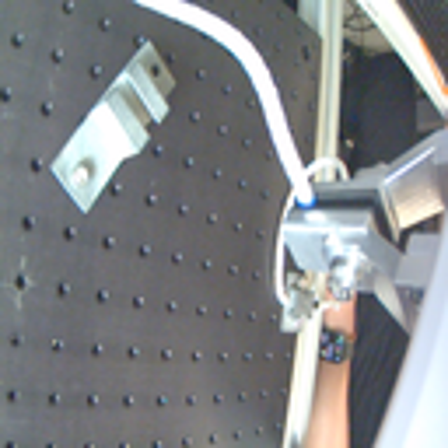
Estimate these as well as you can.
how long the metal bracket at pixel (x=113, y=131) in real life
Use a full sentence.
The physical length of the metal bracket at pixel (x=113, y=131) comes to roughly 85 millimeters.
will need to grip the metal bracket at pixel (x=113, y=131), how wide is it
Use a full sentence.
For the metal bracket at pixel (x=113, y=131), the width is 35 millimeters.
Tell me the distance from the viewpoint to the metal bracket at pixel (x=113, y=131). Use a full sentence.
The distance from the camera to the metal bracket at pixel (x=113, y=131) comes out to 201 millimeters.
